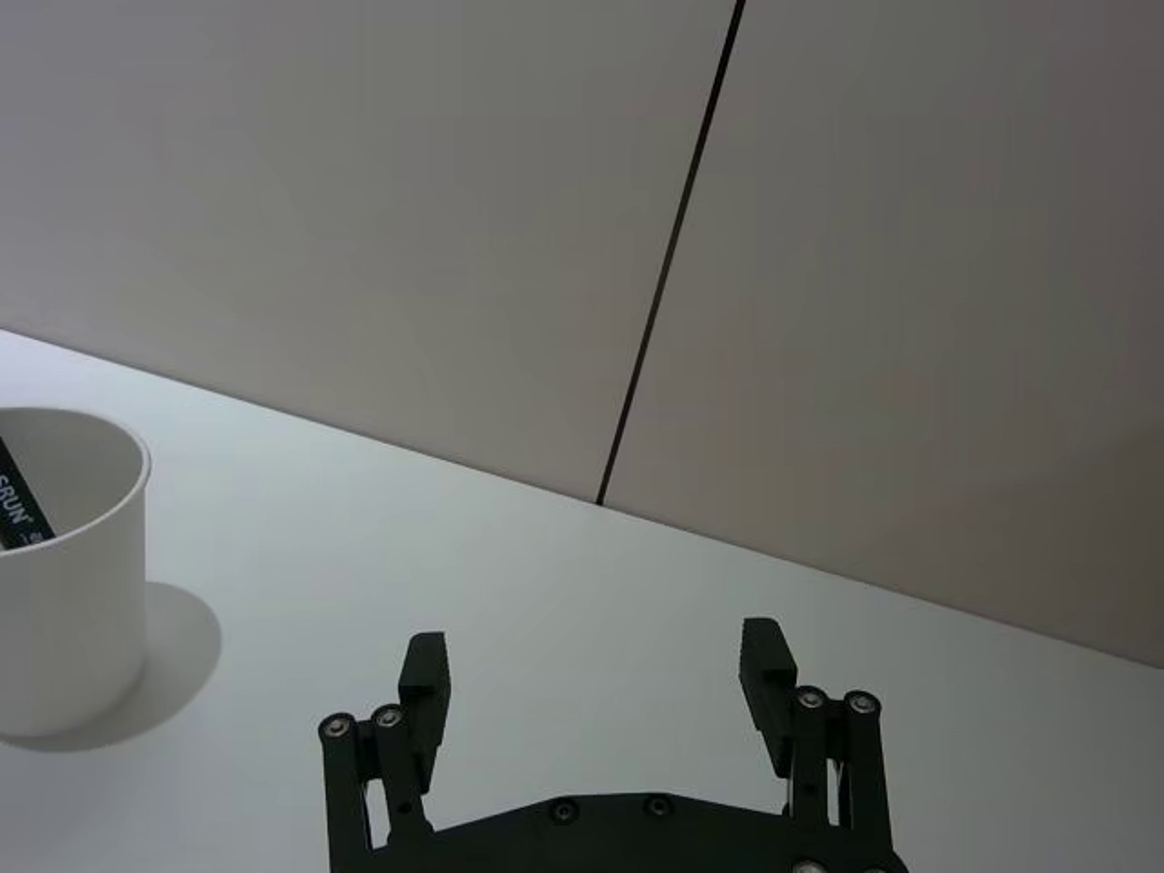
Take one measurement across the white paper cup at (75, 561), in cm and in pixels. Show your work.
True span ≈ 12.9 cm
Edge pixels: (75, 411), (75, 724)
Apparent span = 724 - 411 = 313 px
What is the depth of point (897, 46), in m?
0.321
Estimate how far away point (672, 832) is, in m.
0.106
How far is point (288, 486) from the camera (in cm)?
44.5
